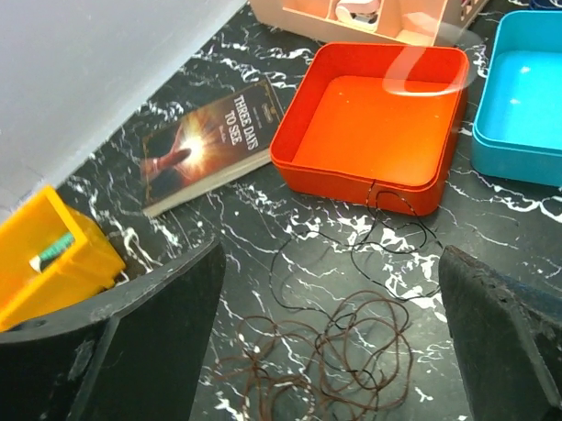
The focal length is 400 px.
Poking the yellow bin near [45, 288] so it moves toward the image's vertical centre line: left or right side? left
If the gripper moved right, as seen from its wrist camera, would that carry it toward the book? no
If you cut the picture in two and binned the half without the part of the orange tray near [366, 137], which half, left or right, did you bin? left
